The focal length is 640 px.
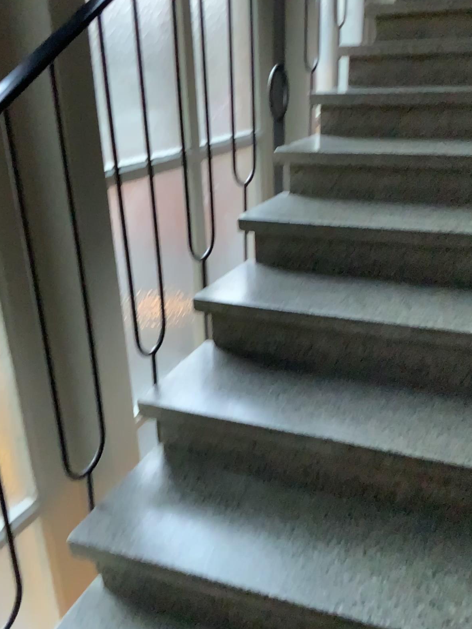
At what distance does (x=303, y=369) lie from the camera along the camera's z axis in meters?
1.71

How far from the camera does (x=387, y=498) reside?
1.40 metres

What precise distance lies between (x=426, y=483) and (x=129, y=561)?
25.1 inches

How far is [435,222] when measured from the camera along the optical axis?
6.15 ft

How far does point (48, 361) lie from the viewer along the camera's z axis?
1808 millimetres

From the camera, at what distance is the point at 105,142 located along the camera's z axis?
5.63ft

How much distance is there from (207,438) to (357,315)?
19.6 inches

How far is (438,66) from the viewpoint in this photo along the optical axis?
7.94 ft

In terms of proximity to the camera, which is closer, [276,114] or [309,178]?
[309,178]

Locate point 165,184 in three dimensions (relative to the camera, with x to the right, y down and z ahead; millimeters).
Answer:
(-266, -495, 2418)

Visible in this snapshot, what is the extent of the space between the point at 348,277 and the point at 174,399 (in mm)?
658

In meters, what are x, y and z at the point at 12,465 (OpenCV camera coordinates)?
(-0.65, 0.44, 1.86)

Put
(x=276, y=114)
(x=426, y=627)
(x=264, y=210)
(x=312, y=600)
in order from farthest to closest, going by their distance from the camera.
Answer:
(x=276, y=114), (x=264, y=210), (x=312, y=600), (x=426, y=627)

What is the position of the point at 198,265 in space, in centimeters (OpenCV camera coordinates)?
(-15, -20, 258)

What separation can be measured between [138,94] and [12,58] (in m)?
0.72

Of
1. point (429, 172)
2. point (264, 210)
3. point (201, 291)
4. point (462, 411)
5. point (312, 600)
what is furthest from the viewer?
point (264, 210)

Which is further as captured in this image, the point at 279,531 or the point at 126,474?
the point at 126,474

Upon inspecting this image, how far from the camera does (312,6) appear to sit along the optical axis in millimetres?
2751

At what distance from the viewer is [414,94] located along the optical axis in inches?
93.3

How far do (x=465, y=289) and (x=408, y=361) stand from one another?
1.07 feet

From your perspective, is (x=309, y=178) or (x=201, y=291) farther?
(x=309, y=178)

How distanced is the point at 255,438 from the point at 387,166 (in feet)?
3.55

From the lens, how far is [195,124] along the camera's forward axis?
2450 millimetres
